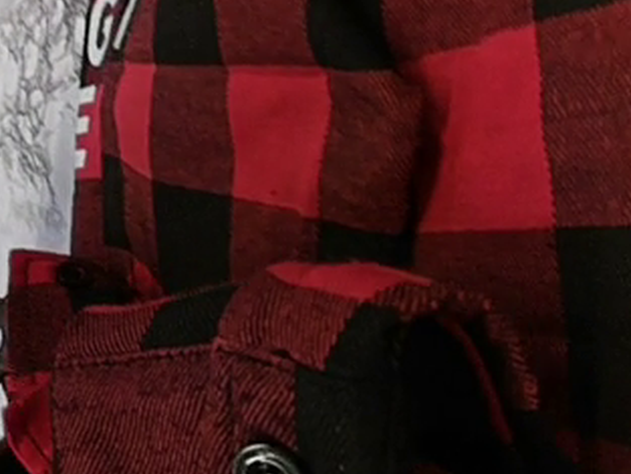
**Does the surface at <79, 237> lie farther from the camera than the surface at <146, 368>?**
Yes

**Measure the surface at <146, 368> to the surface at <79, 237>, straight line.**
Estimated: 190 mm.

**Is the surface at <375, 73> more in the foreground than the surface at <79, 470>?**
No

